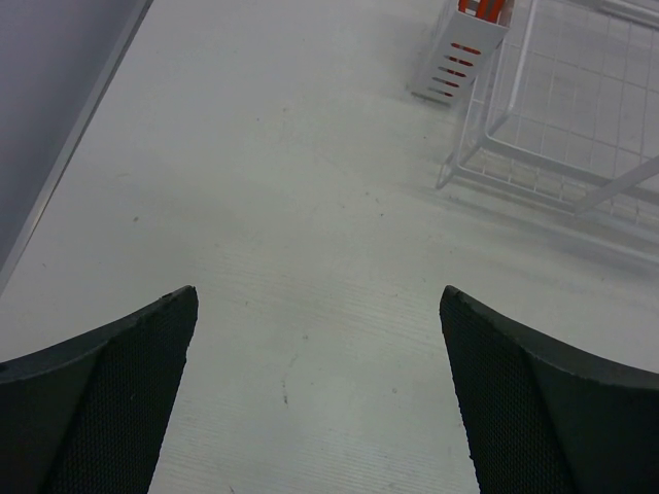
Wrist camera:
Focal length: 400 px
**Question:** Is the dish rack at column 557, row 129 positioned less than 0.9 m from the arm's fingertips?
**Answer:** yes

